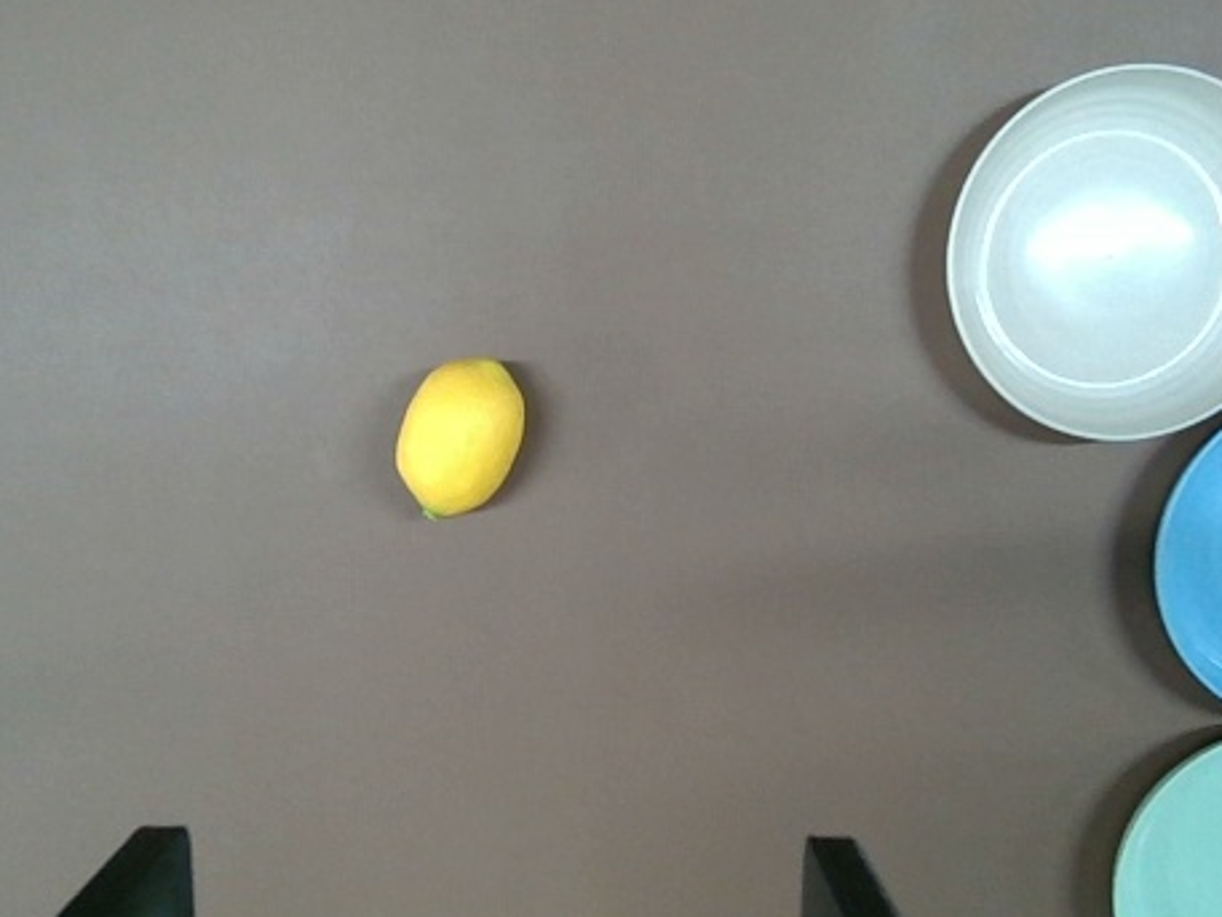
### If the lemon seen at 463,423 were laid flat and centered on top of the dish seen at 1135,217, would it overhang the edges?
no

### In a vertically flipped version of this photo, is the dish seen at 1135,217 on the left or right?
right

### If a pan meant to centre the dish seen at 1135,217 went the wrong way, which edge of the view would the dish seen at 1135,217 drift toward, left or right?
right

